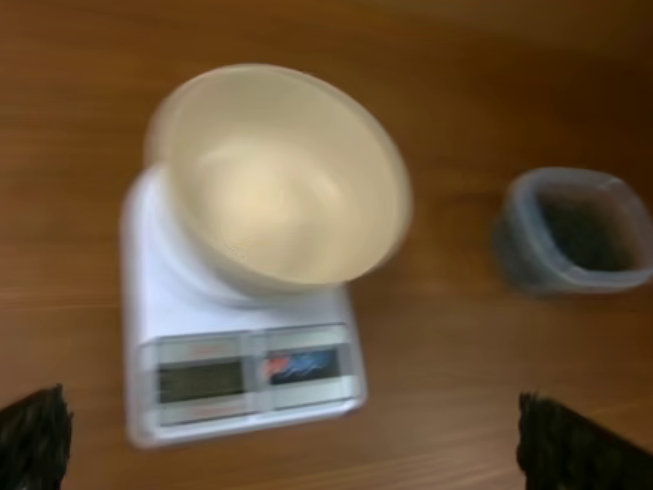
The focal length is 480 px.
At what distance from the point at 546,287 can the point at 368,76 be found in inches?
11.39

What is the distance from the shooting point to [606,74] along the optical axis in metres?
0.770

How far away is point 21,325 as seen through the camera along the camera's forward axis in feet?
0.964

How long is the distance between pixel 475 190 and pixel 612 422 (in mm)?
255

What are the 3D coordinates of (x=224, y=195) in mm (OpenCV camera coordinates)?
(-75, -36, 351)

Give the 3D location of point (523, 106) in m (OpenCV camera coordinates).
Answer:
(0.255, -0.180, 0.636)

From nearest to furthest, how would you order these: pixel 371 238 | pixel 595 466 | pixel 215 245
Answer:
pixel 595 466 < pixel 215 245 < pixel 371 238

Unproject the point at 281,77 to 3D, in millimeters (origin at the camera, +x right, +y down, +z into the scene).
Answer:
(-32, -118, 340)

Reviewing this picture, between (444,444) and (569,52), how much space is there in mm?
652

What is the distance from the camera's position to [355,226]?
1.190 ft

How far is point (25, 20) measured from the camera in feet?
1.302

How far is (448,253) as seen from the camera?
46.7 centimetres

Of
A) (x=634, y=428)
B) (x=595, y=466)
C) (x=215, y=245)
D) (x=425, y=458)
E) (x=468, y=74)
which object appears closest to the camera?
(x=595, y=466)

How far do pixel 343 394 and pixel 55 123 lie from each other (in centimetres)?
30.1

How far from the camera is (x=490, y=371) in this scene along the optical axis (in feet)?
1.391

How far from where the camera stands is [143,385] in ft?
0.959

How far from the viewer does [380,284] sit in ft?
1.376

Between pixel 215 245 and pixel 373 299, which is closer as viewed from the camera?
pixel 215 245

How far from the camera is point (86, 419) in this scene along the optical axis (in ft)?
0.939

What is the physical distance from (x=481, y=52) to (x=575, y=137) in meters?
0.167

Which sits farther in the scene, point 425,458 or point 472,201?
point 472,201

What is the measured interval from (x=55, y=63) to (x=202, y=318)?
0.842 ft

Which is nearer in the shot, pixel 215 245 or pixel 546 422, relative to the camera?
pixel 546 422
